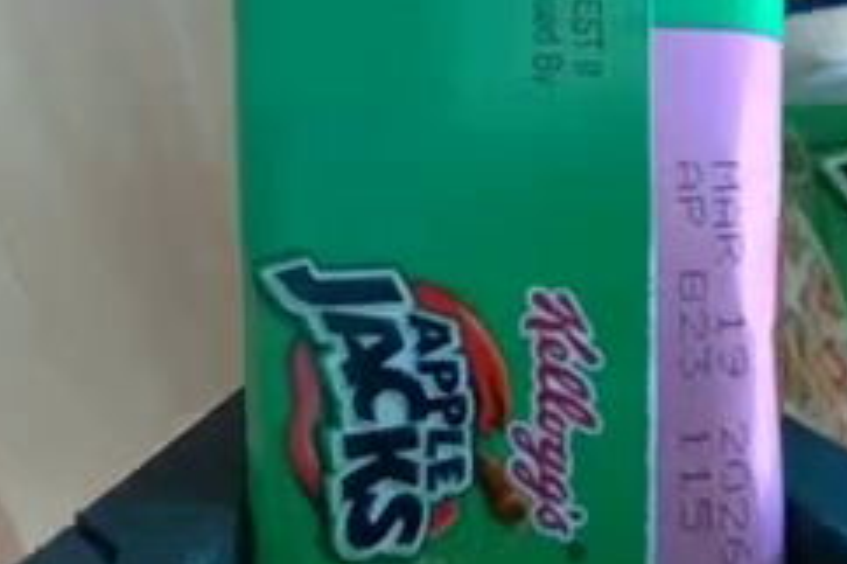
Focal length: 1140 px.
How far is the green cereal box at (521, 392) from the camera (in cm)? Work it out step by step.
Real size ≈ 3.4 cm
Edge pixels: (251, 396), (773, 390)
Size in pixels = √((773 - 251)² + (396 - 390)²) = 522 px
Distance from the camera = focal length · real size / size in pixels = 1140 · 3.4 / 522 = 7.4 cm
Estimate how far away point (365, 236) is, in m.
0.075
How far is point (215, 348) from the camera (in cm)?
19.8
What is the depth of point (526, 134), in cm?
7.4
